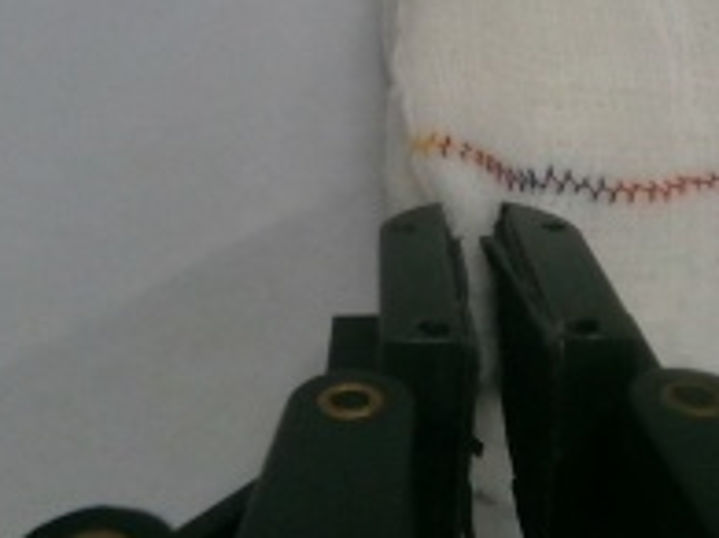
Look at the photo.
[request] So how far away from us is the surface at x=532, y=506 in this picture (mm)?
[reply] Approx. 79 millimetres
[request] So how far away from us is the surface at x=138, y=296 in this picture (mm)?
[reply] Approx. 111 millimetres
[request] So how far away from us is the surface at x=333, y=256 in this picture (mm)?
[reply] Approx. 119 millimetres
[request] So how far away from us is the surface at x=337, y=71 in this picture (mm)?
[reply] Approx. 133 millimetres
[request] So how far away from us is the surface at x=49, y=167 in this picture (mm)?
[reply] Approx. 116 millimetres
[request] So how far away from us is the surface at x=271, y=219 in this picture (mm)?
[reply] Approx. 120 millimetres
